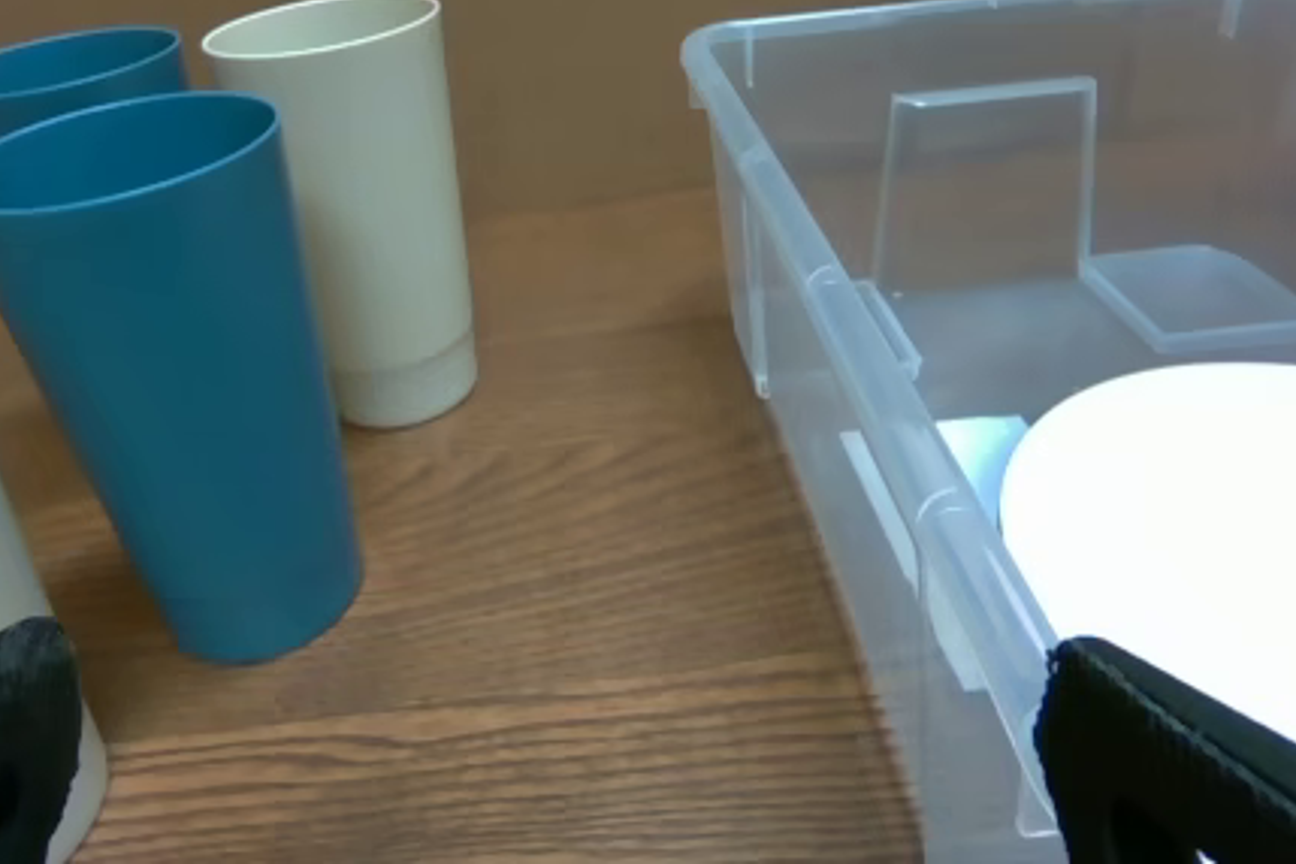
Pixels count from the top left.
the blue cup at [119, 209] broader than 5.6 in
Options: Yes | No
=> No
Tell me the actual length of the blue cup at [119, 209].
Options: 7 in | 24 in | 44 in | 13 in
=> 7 in
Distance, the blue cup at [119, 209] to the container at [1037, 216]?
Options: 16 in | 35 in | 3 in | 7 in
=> 16 in
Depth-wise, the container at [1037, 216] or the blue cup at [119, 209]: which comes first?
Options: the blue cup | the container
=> the blue cup
